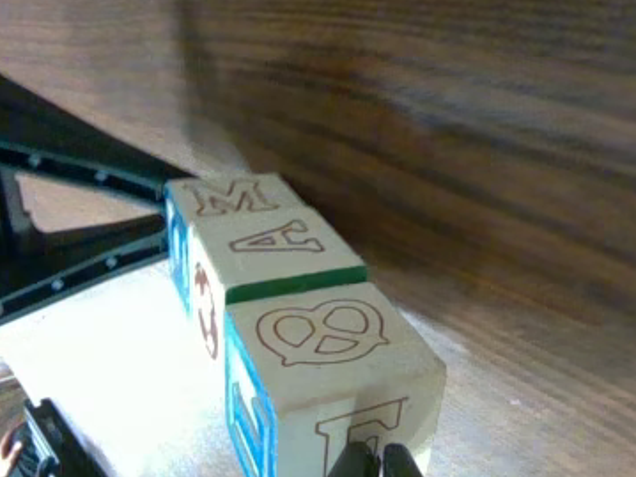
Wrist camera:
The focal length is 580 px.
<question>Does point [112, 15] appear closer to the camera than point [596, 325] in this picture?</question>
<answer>No</answer>
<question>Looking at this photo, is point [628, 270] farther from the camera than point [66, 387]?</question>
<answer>No</answer>
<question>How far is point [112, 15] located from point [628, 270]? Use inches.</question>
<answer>8.6</answer>
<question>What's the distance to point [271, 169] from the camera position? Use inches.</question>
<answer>6.7</answer>
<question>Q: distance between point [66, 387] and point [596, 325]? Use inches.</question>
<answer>18.5</answer>
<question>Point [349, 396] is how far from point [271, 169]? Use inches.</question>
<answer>3.8</answer>
